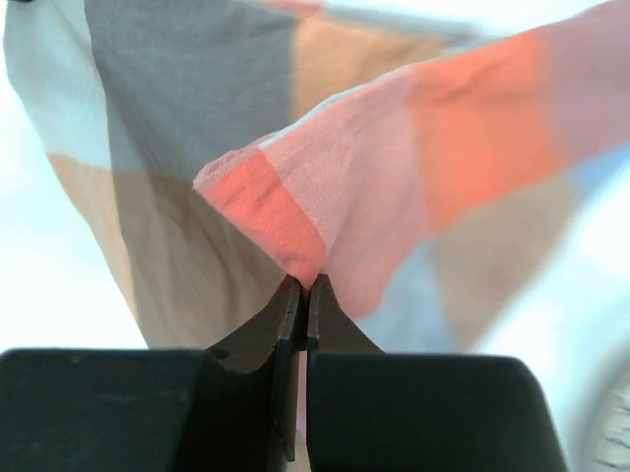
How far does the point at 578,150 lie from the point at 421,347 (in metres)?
0.170

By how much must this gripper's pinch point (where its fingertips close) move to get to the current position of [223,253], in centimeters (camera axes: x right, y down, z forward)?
(-6.0, -0.6, 10.6)

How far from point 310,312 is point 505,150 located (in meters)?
0.211

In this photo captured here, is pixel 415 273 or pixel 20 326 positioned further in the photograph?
pixel 20 326

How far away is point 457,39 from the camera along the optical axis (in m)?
0.260

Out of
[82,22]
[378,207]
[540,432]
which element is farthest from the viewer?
[82,22]

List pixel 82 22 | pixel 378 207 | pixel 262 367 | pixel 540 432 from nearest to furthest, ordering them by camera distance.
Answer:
pixel 540 432 → pixel 262 367 → pixel 378 207 → pixel 82 22

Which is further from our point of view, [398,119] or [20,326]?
[20,326]

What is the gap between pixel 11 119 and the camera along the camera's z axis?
27.1 cm

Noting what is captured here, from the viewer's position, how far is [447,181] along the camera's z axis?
0.837ft

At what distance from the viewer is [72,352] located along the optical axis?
0.111 feet

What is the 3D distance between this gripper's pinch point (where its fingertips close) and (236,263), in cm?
11.6

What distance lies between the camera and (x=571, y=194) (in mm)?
263

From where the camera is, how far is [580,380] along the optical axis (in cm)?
27.9

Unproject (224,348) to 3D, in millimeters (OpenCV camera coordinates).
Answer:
(-20, 23, 78)

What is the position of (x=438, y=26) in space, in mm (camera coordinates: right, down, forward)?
(78, -141, 260)

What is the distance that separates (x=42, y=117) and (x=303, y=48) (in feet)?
0.621

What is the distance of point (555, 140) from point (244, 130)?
0.209 metres

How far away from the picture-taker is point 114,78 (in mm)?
262

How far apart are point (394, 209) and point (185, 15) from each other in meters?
0.191

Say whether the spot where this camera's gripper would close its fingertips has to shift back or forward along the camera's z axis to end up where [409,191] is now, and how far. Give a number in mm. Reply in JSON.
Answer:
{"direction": "forward", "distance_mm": 100}

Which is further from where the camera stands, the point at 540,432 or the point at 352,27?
the point at 352,27

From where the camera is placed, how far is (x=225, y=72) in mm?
263

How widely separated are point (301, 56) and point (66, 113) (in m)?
0.169

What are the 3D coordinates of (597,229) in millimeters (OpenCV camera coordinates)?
(194, -3, 271)

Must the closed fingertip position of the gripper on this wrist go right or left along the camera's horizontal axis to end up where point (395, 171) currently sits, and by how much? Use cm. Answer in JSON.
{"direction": "right", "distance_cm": 5.1}

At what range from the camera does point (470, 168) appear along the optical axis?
25.6cm
